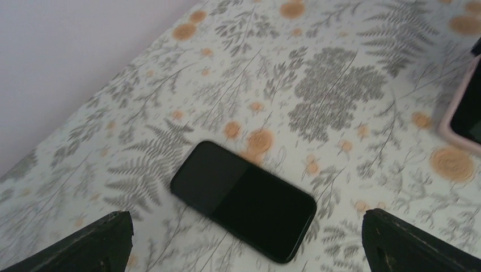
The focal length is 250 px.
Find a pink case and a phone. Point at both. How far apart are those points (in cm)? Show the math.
Pink case: at (460, 141), depth ≈ 26.2 cm
Phone: at (249, 201), depth ≈ 25.7 cm
Difference in the image plane ≈ 23.6 cm
Depth difference = 26.2 - 25.7 = 0.5 cm
Total distance = sqrt(difference in the image plane^2 + depth difference^2) = sqrt(23.6^2 + 0.5^2) = 23.6 cm
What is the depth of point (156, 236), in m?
0.264
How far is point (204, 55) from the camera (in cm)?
37.7
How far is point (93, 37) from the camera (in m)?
0.339
